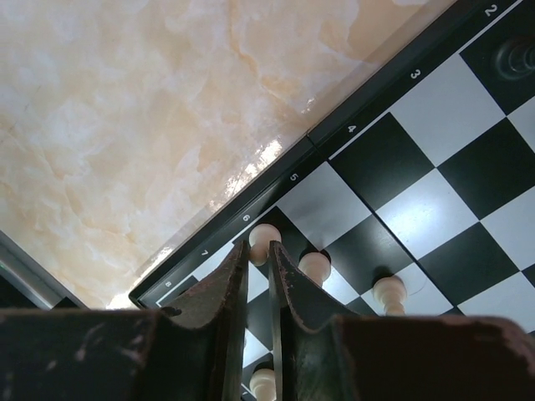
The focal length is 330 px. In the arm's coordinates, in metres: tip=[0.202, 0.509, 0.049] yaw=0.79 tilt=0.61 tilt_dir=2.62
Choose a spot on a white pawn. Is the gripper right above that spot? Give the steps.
White pawn: pixel (389, 290)
Where the gripper would land: (261, 242)
Offset right in the image ≈ 0.061 m
Offset up in the image ≈ -0.021 m
Image right, in the arm's axes = (cos(yaw), sin(yaw)) = (cos(0.79), sin(0.79)) = (0.704, 0.710)
Image up, in the arm's axes = (-sin(yaw), cos(yaw)) = (-0.710, 0.704)
Move = offset right × image right + offset up × image up = 0.061 × (0.704, 0.710) + (-0.021) × (-0.710, 0.704) = (0.058, 0.029) m
New position = tip + move = (0.202, 0.509) + (0.058, 0.029) = (0.260, 0.538) m
Distance to move = √(0.058² + 0.029²) = 0.065 m
Lined up (within 0.02 m)? 0.065 ≥ 0.02, so no
